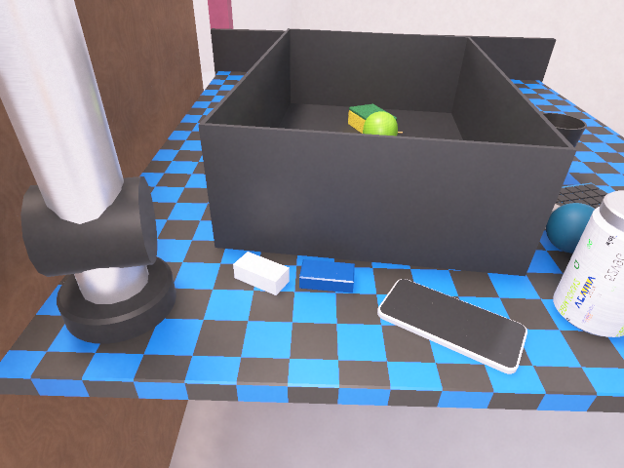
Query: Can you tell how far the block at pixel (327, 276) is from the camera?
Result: 49.7 cm.
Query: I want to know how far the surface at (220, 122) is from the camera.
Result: 52.9 cm.
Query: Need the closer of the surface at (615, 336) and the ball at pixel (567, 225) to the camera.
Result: The surface at (615, 336).
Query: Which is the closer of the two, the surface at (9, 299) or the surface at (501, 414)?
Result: The surface at (9, 299).
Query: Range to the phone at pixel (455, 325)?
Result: 45.3 cm.
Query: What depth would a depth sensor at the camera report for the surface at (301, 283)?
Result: 50.0 cm.
